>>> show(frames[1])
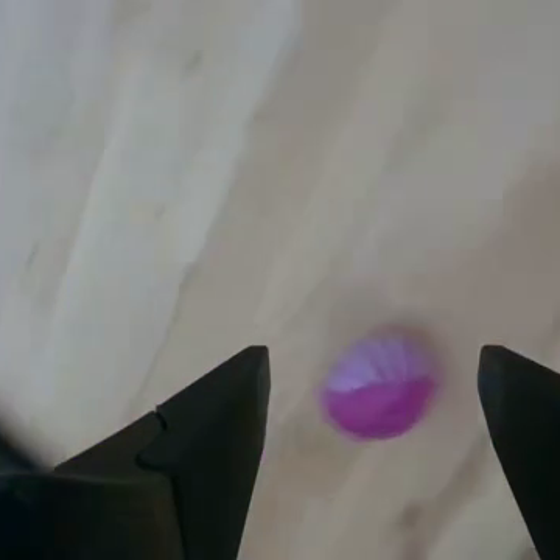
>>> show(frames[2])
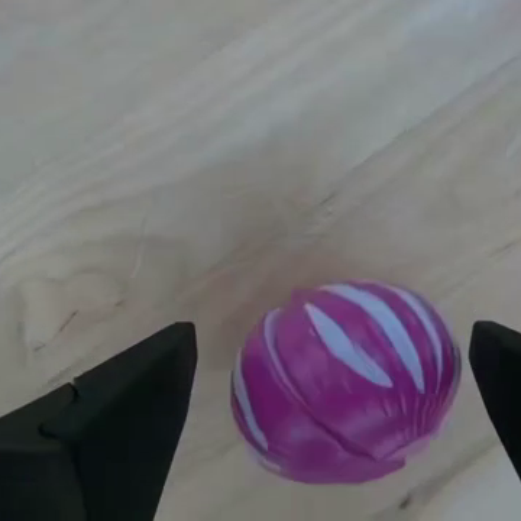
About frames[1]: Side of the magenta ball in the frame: right.
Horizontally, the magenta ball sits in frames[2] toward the right.
